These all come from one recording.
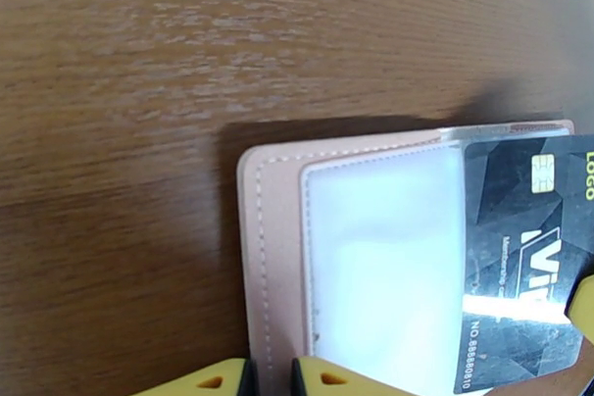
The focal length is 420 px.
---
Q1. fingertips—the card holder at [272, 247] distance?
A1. 3.1 cm

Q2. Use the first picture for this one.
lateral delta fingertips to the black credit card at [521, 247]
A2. right: 7.1 cm

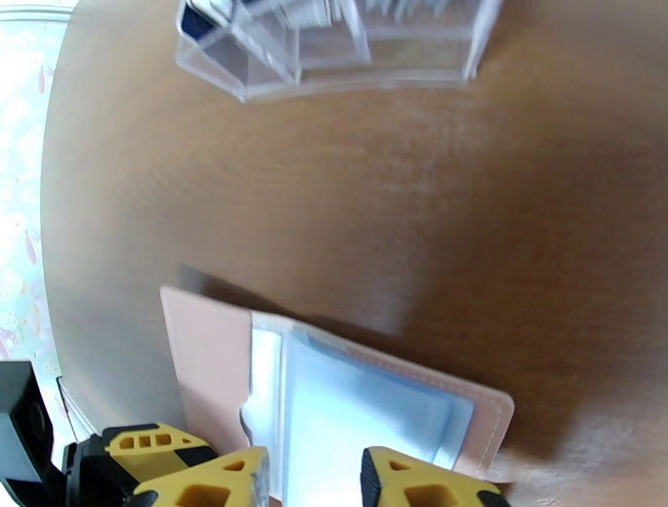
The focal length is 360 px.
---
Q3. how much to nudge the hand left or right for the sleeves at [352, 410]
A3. right: 0.6 cm

